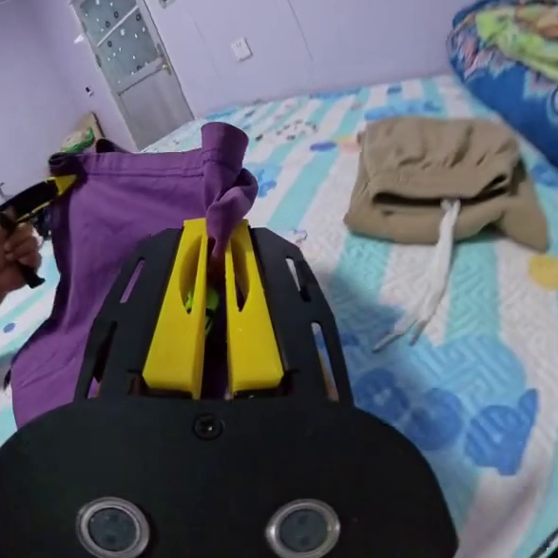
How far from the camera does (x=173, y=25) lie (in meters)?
1.064

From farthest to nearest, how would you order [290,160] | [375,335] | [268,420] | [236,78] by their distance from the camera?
1. [236,78]
2. [290,160]
3. [375,335]
4. [268,420]

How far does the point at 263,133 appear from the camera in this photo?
86.4 centimetres

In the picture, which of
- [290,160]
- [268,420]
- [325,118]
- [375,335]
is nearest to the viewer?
[268,420]

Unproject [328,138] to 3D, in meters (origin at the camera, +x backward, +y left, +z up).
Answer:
(-0.678, -0.153, 0.379)

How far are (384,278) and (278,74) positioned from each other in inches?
53.33

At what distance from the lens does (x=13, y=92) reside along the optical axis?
4.454ft

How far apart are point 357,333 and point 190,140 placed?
1220 mm

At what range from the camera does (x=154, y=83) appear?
147.7cm

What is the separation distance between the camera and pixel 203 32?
1064 mm

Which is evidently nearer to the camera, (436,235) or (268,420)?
(268,420)

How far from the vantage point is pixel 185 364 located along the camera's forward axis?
65 millimetres

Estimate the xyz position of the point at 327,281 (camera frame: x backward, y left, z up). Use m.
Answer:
(-0.336, -0.060, -0.005)

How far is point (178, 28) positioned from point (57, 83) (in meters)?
2.077

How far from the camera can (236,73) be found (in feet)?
4.011

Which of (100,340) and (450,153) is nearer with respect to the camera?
(100,340)

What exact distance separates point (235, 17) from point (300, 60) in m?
0.448

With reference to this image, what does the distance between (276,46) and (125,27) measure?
1.314 metres

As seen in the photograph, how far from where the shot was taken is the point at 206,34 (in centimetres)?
107.1

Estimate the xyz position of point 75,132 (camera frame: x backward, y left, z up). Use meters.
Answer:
(-1.998, 2.165, 1.521)

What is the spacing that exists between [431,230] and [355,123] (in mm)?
582

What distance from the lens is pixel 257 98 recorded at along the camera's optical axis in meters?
1.306

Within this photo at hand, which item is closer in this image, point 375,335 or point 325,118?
point 375,335
